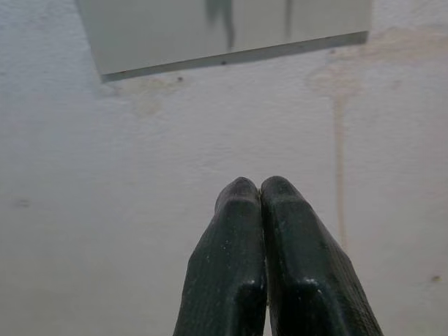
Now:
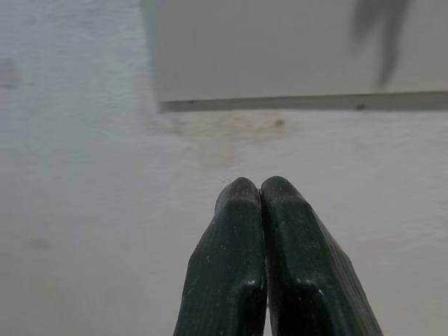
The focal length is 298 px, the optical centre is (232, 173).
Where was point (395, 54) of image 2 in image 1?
[233, 30]
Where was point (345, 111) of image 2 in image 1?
[215, 66]
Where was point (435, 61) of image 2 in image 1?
[254, 31]
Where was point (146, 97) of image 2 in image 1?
[91, 73]
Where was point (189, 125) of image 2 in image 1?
[123, 89]
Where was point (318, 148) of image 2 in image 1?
[206, 91]
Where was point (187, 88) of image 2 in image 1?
[118, 64]
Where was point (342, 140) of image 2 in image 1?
[218, 84]
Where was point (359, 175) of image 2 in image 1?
[233, 105]
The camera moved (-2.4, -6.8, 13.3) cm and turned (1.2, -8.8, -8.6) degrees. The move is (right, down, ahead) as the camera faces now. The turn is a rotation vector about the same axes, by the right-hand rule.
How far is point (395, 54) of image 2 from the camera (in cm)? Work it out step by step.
Same point in image 1: (233, 30)
Lens distortion: small
With the camera's turn undone = (233, 30) rotated by (-1.2, 8.8, 8.6) degrees = (300, 40)
Parallax in x = 300 - 395 = -95 px
Pixels from centre = 300 - 232 = 68 px
Depth = (focal length · move right - pixels from centre · move ahead) / parallax = (298 · (-2.4) - 68 · 13.3) / (-95) = (-715.2 - 904.4) / (-95) = -1619.6 / (-95) = 17.0 cm
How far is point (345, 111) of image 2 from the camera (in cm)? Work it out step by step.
Same point in image 1: (215, 66)
Lens distortion: small
With the camera's turn undone = (215, 66) rotated by (-1.2, 8.8, 8.6) degrees = (276, 74)
Parallax in x = 276 - 345 = -69 px
Pixels from centre = 276 - 232 = 44 px
Depth = (focal length · move right - pixels from centre · move ahead) / parallax = (298 · (-2.4) - 44 · 13.3) / (-69) = (-715.2 - 585.2) / (-69) = -1300.4 / (-69) = 18.8 cm
